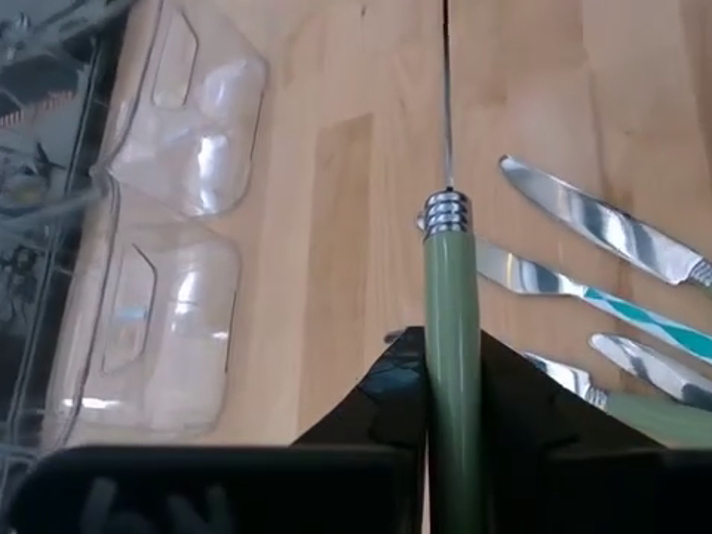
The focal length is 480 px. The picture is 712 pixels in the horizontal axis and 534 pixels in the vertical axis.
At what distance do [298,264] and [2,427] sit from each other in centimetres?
32.7

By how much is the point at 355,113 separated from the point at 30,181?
356mm

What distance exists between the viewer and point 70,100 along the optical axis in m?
0.557

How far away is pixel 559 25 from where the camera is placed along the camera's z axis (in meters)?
0.271

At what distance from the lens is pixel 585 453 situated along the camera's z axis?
0.167ft

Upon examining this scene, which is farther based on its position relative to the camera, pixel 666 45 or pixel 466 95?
pixel 466 95

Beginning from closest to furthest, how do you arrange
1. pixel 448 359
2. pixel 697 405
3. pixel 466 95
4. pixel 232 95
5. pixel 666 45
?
1. pixel 448 359
2. pixel 697 405
3. pixel 666 45
4. pixel 466 95
5. pixel 232 95

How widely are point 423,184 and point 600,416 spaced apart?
0.243 meters

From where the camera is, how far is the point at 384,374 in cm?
7.9

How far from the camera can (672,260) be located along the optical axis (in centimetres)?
20.3

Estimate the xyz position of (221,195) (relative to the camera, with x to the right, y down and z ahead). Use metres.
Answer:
(-0.106, -0.057, 0.394)

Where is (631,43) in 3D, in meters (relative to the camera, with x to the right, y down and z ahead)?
(0.147, -0.119, 0.244)

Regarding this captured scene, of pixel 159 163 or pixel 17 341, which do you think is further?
pixel 17 341

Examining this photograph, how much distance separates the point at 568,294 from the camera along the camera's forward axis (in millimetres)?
228

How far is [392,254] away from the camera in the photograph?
0.294 metres

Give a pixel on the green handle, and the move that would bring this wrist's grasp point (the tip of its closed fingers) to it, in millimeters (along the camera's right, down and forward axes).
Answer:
[450, 356], offset (-3, -4, -24)

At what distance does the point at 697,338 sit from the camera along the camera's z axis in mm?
187

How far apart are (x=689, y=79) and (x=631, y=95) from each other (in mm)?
26
